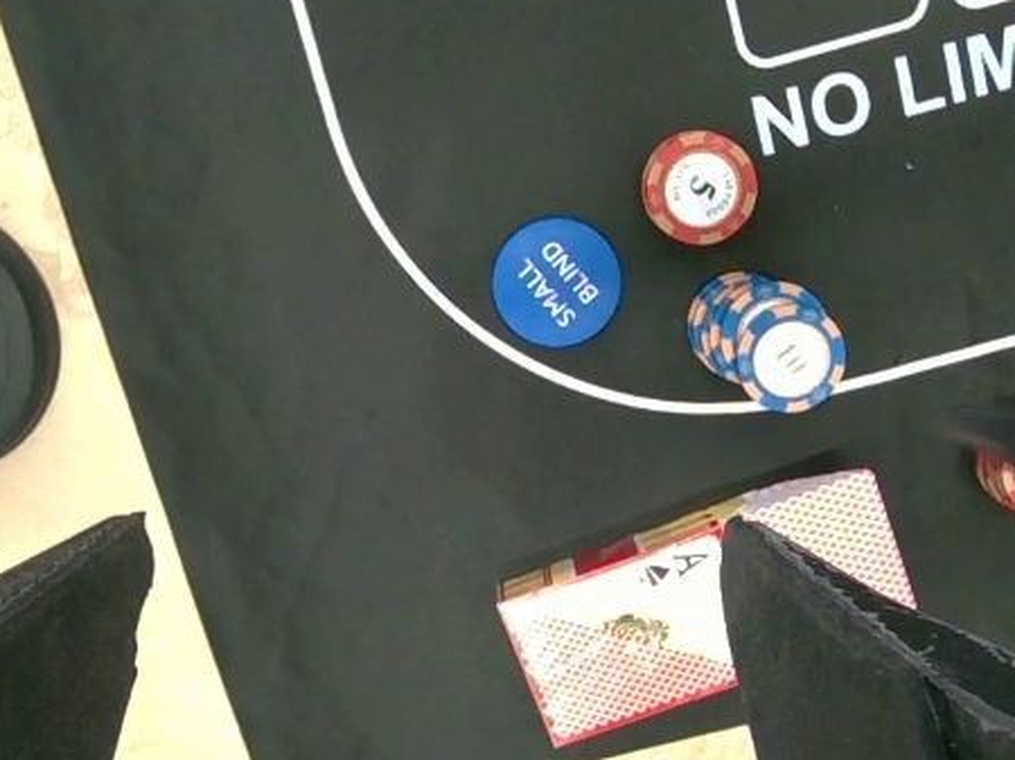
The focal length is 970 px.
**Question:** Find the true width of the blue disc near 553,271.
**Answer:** roughly 5 centimetres

